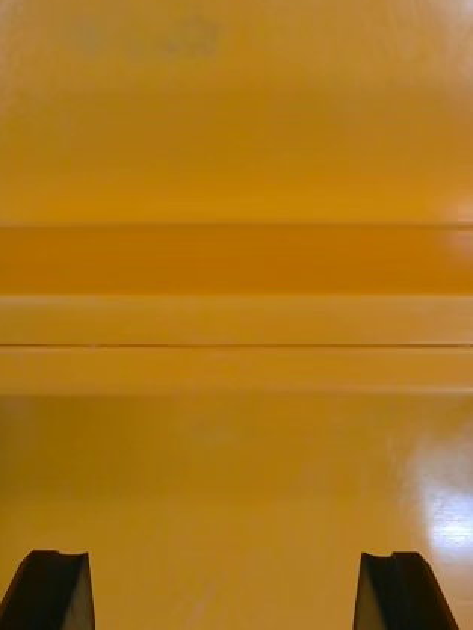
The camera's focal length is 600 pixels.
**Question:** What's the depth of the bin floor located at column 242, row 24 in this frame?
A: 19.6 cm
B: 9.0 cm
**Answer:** A

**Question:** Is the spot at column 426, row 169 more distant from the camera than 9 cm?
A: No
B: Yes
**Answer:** B

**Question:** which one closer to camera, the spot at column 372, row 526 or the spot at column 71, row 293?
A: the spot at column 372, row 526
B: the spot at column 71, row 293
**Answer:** B

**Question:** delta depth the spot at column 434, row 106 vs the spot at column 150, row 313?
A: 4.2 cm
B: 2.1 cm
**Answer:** A

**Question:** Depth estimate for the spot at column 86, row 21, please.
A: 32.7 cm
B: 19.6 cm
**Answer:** B

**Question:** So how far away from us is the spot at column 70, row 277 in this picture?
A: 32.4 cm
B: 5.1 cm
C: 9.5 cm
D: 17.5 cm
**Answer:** D

